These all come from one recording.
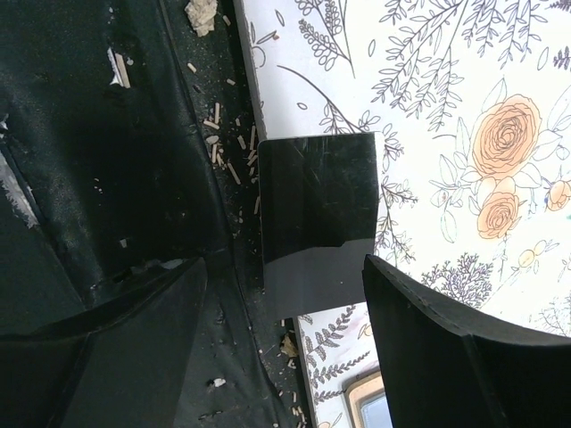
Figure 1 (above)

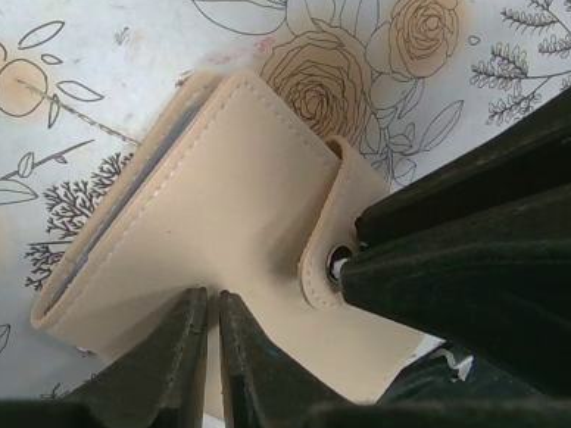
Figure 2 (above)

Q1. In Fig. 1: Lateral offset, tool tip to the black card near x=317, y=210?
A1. Looks like 1.5 centimetres to the right.

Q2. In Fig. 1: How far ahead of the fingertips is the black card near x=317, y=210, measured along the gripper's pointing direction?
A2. I'd say 1.8 centimetres.

